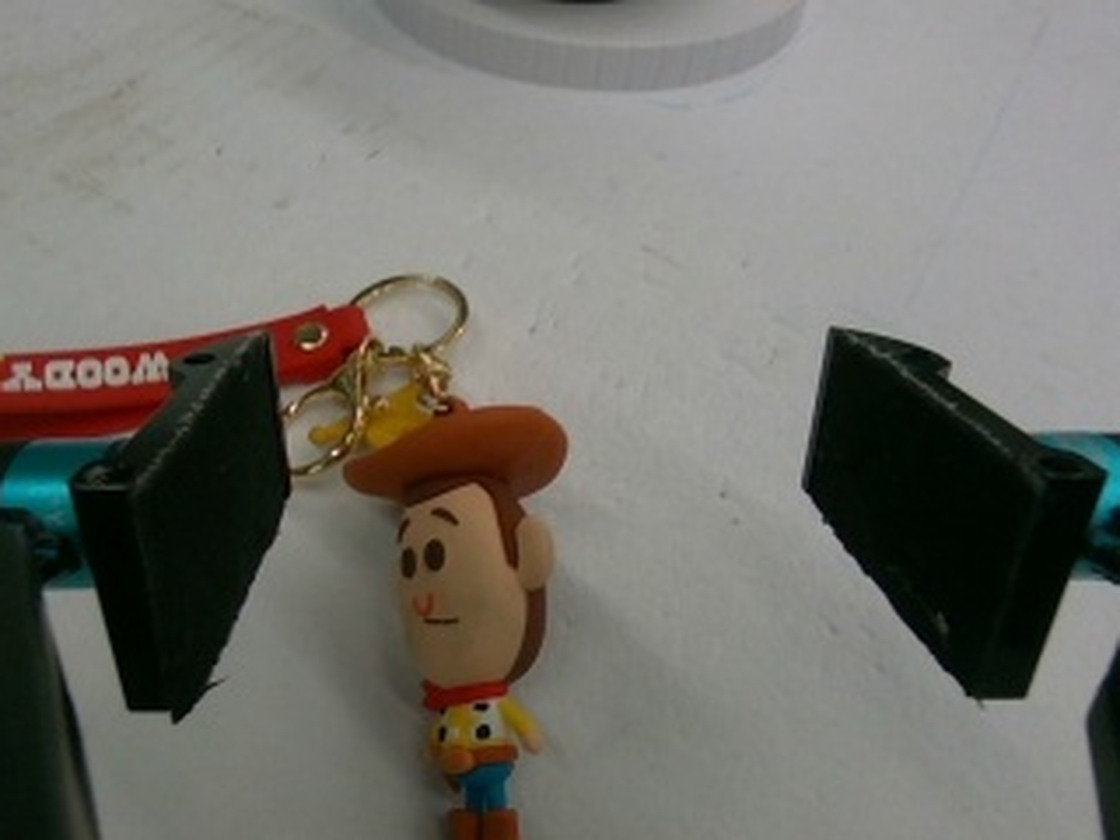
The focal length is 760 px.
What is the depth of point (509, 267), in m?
0.194
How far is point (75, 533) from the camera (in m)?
0.078
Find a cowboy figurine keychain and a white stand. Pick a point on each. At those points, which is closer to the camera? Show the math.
Cowboy figurine keychain: pixel (463, 460), depth ~ 13.0 cm
White stand: pixel (628, 43), depth ~ 23.9 cm
Depths: 13.0 < 23.9
Closer: cowboy figurine keychain
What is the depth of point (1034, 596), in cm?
7.6
